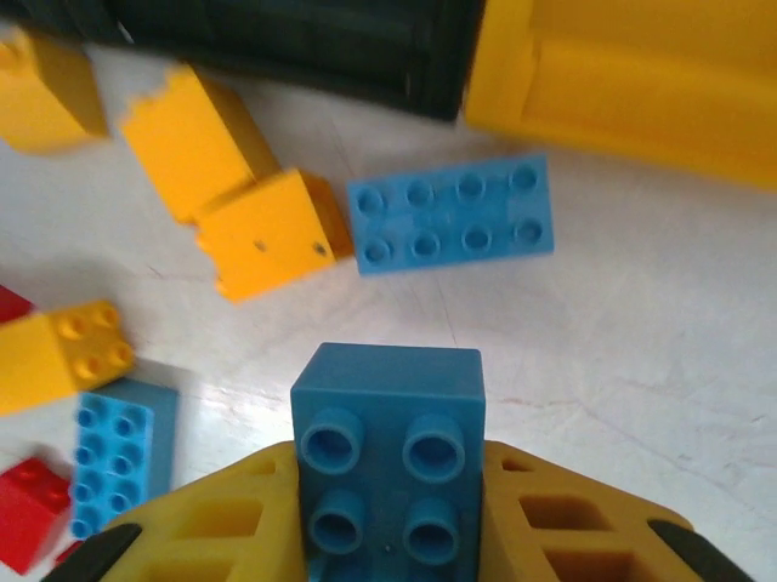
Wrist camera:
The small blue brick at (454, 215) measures 3 centimetres across.
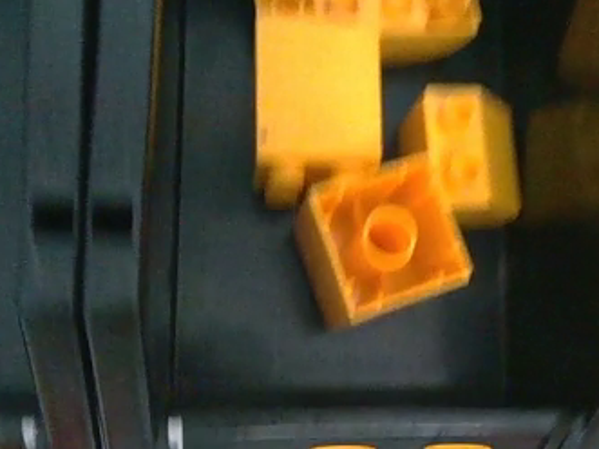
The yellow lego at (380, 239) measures 4 centimetres across.
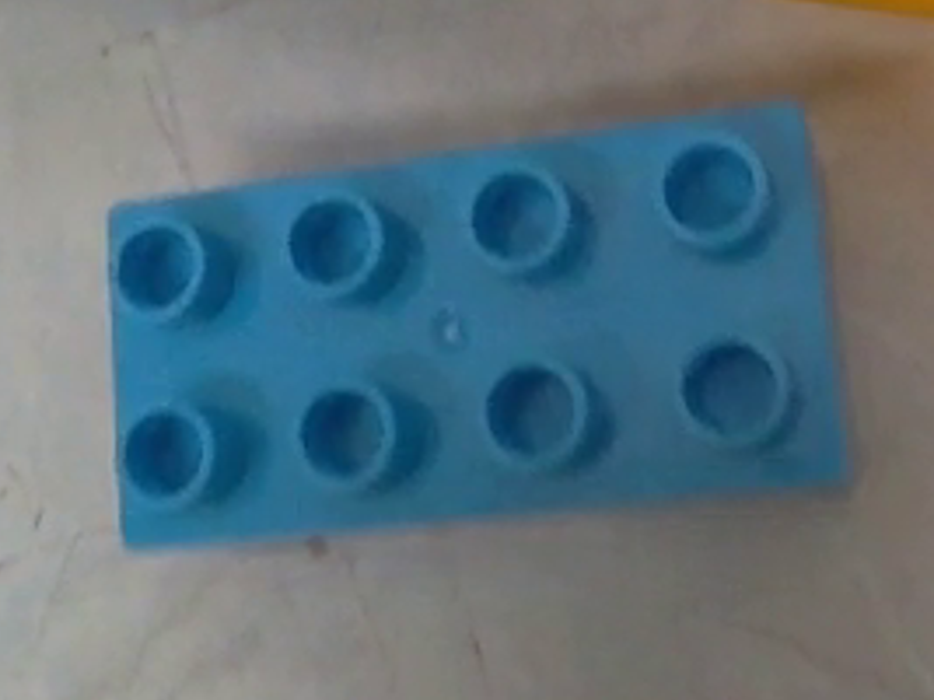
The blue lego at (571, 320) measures 3 centimetres across.
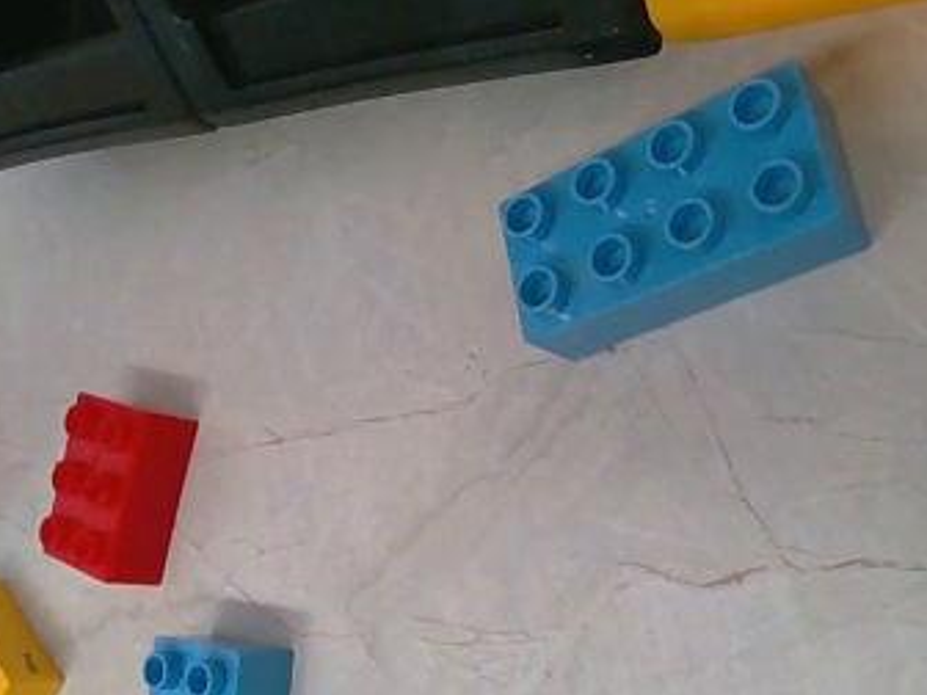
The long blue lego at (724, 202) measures 3 centimetres across.
